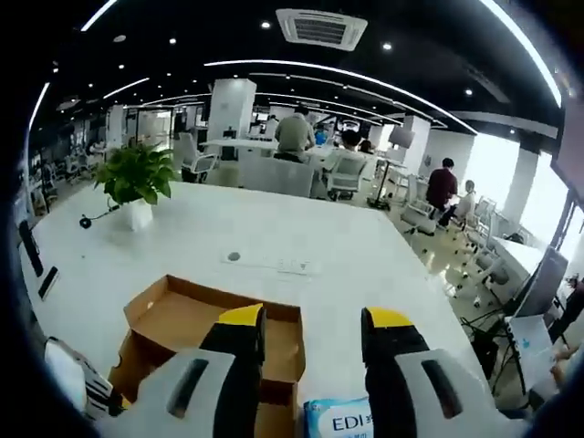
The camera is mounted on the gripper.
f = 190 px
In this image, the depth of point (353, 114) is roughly 221 inches.
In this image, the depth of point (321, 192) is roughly 107 inches.
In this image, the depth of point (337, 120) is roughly 222 inches.
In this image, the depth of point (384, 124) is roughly 221 inches.
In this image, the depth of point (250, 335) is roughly 3 inches.
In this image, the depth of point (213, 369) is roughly 2 inches.
